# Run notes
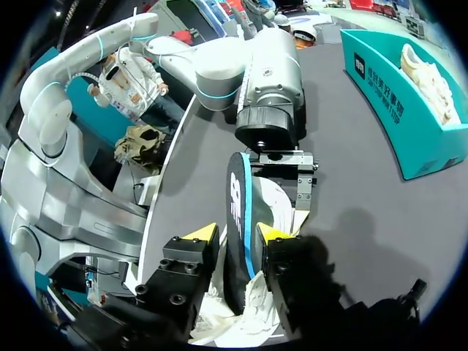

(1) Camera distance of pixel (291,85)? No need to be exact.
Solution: As far as I can tell, pixel (291,85) is 20 centimeters from the camera.
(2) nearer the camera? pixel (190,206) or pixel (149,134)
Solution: Checking pixel (190,206) against pixel (149,134), the one with less depth is pixel (190,206).
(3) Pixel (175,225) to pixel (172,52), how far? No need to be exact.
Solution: A straight line from pixel (175,225) to pixel (172,52) would be 44 centimeters long.
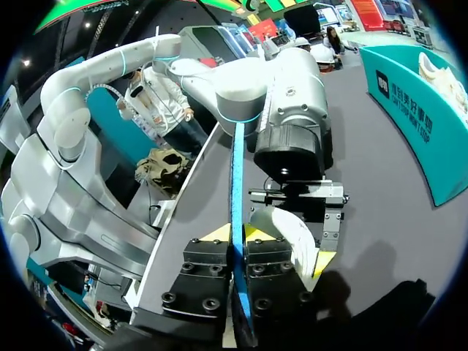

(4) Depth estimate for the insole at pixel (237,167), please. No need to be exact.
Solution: The depth of the insole at pixel (237,167) is 11 centimeters.
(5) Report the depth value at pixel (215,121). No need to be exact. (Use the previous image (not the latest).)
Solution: Pixel (215,121) has a depth from the camera of 47 centimeters.
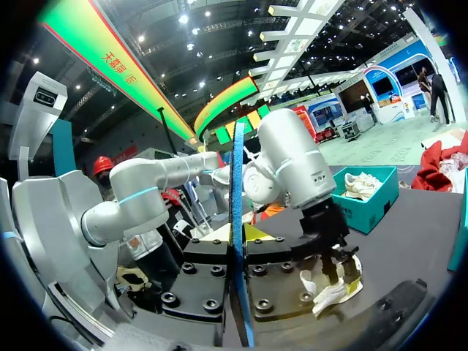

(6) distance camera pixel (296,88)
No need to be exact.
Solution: The estimated depth of pixel (296,88) from the camera is 811 centimeters.
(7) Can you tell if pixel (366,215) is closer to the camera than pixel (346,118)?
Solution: yes
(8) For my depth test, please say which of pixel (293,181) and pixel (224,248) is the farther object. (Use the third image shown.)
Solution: Out of pixel (293,181) and pixel (224,248), the one further from the camera is pixel (293,181).
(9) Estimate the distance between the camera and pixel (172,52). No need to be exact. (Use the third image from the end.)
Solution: The range from the camera to pixel (172,52) is 29 centimeters.
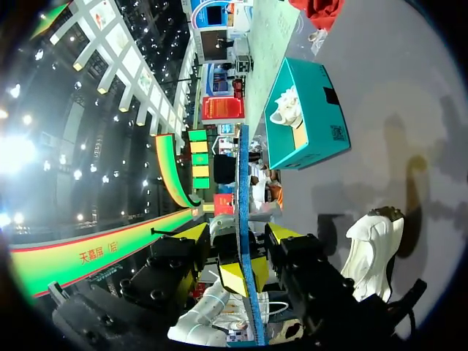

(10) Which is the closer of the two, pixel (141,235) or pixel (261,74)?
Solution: Depth-wise, of pixel (141,235) and pixel (261,74), the nearer is pixel (261,74).
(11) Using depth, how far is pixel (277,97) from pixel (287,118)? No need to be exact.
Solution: The actual distance between pixel (277,97) and pixel (287,118) is close to 11 centimeters.
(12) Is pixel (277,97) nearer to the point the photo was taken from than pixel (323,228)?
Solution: no
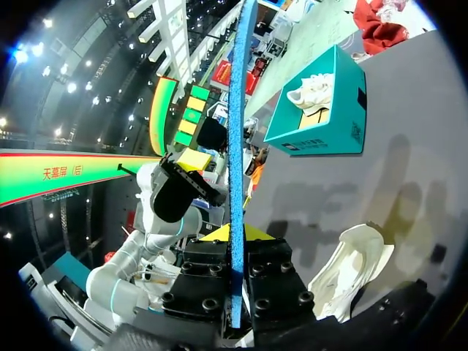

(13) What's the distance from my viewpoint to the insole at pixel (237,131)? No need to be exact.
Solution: The z-distance from the camera to the insole at pixel (237,131) is 7 centimeters.
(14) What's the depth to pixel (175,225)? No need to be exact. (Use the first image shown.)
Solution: The camera sees pixel (175,225) at a depth of 34 centimeters.
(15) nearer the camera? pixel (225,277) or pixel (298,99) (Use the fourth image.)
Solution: Looking at pixel (225,277) and pixel (298,99), the camera sits closer to pixel (225,277).
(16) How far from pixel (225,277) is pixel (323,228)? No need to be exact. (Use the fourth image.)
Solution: Pixel (323,228) and pixel (225,277) sit about 46 centimeters from each other.
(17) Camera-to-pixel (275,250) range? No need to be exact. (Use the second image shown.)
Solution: Seen from the camera, pixel (275,250) lies at a depth of 8 centimeters.
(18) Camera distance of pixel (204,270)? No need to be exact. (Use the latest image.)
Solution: Pixel (204,270) sits 7 centimeters from the camera.
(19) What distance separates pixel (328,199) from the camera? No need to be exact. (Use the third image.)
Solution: From the lens, pixel (328,199) is about 22 centimeters away.
